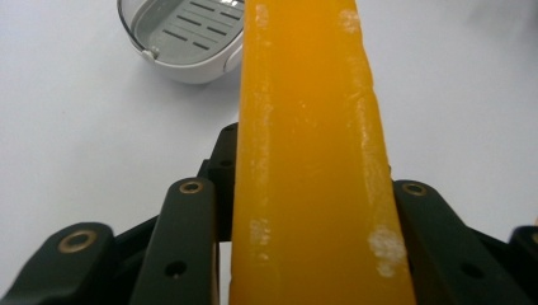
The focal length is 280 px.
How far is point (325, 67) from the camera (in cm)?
8.5
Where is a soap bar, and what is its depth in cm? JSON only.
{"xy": [319, 248], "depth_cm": 6.4}
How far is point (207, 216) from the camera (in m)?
0.07
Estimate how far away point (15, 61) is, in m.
0.22
